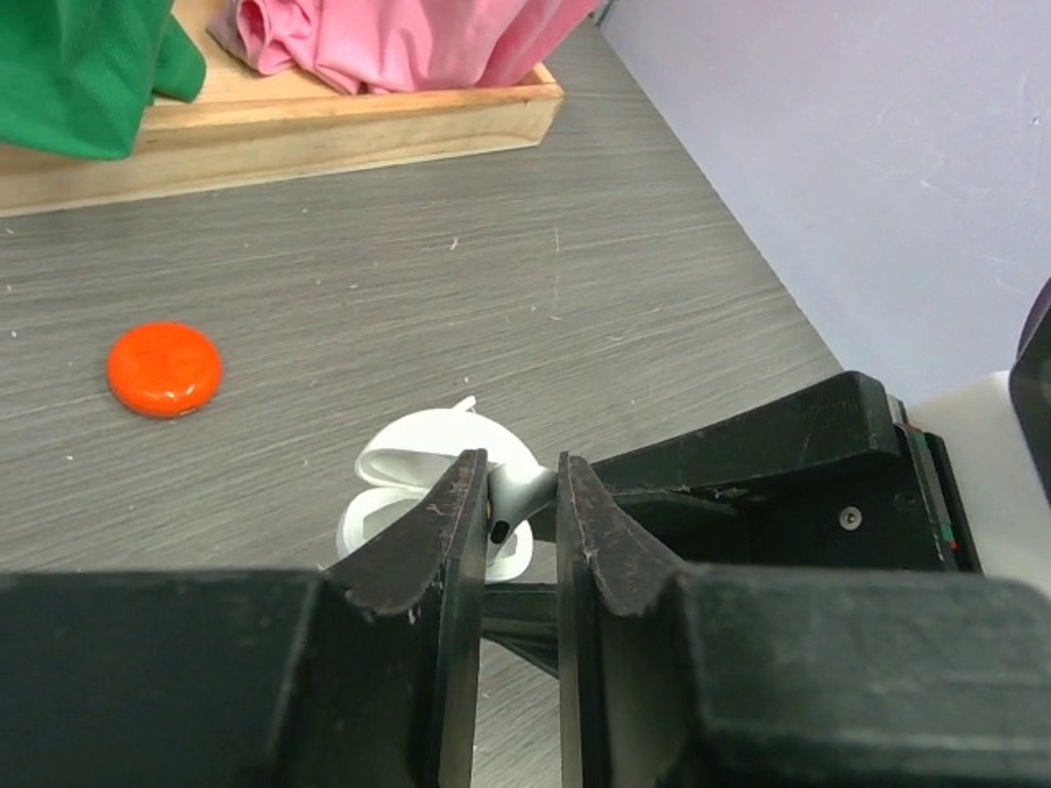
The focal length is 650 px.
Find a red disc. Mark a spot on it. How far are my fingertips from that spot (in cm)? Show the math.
Where the fingertips would meet: at (516, 470), depth: about 14.9 cm
Red disc: at (166, 368), depth: about 30.5 cm
Ahead = object depth - fingertip depth = 30.5 - 14.9 = 15.6 cm
Right of the fingertips: about -16.9 cm
Down from the fingertips: about -3.0 cm
Straight-line distance = sqrt(ahead^2 + right^2 + down^2) = sqrt(15.6^2 + (-16.9)^2 + (-3.0)^2) = 23.2 cm
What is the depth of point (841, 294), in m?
0.624
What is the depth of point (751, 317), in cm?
57.0
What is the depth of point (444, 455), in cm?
15.2
